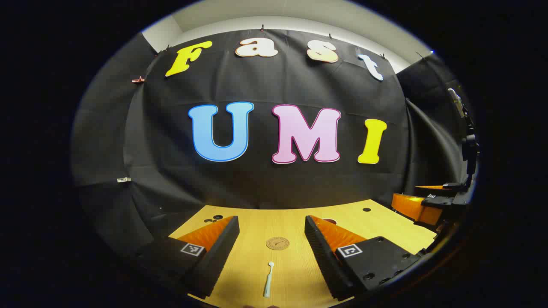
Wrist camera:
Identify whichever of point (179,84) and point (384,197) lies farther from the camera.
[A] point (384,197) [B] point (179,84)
[A] point (384,197)
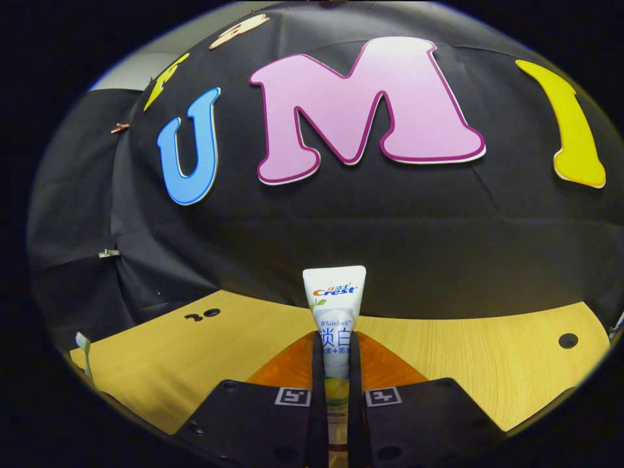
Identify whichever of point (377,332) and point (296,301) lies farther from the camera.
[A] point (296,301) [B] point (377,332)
[A] point (296,301)
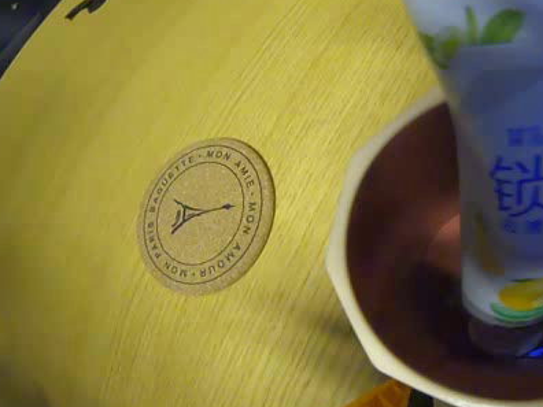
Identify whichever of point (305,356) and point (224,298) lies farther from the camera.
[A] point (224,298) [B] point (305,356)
[A] point (224,298)
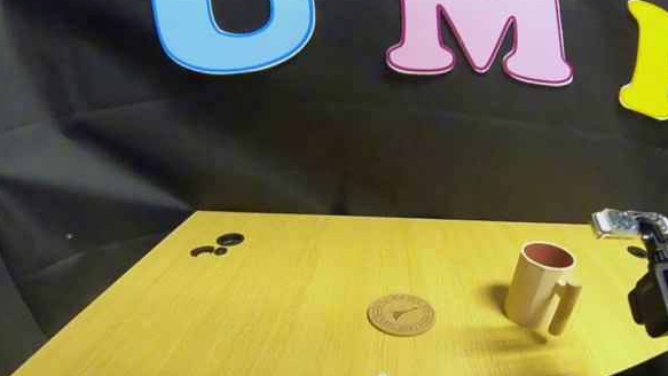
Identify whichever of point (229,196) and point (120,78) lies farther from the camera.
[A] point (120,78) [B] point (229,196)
[B] point (229,196)
